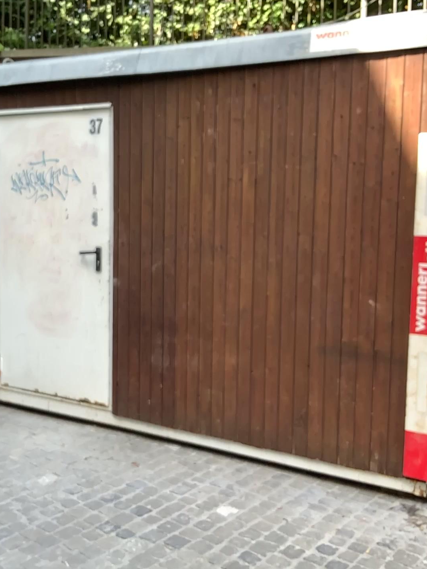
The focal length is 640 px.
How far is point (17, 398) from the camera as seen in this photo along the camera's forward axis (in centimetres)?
472

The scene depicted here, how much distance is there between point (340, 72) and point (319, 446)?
6.73 feet

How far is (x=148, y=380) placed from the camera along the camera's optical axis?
4167 millimetres

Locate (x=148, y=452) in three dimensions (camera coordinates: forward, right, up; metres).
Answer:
(3.97, -0.40, -1.03)

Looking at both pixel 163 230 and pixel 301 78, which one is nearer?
pixel 301 78

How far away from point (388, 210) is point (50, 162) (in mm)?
2330

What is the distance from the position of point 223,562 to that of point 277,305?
1.44 metres

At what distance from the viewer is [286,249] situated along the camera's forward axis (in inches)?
142

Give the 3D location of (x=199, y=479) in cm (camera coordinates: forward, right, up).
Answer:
(360, -8, -109)

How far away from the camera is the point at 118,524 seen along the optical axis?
121 inches

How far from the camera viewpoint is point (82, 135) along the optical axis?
421 cm

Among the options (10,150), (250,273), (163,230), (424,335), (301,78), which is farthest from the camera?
(10,150)

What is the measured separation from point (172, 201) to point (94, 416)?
5.23 feet

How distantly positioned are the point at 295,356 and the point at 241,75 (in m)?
1.63

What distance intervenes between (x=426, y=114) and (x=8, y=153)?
2.91m

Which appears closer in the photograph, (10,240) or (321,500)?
(321,500)

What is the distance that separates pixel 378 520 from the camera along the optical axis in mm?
3167

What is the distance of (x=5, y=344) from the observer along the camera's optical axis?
15.6ft

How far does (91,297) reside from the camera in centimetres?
430

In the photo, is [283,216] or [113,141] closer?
[283,216]

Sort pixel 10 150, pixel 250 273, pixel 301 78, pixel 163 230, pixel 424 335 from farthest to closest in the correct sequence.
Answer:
pixel 10 150 → pixel 163 230 → pixel 250 273 → pixel 301 78 → pixel 424 335

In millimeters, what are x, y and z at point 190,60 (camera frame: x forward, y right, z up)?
(3695, -133, 1302)

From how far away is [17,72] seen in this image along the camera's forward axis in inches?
171
